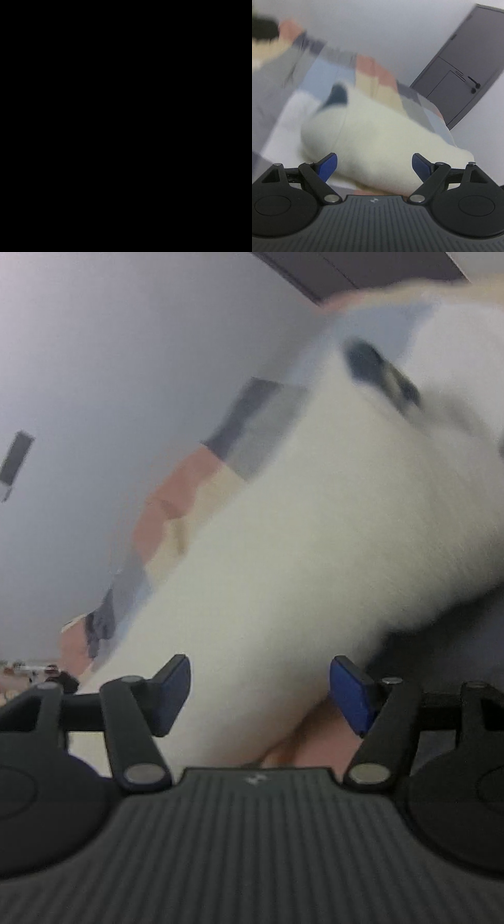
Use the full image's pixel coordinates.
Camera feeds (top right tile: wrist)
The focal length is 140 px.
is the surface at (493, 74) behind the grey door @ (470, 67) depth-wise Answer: Nope.
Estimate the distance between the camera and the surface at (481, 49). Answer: About 103.6 centimetres.
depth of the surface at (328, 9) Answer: About 99.5 centimetres.
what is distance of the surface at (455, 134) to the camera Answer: About 110.5 centimetres.
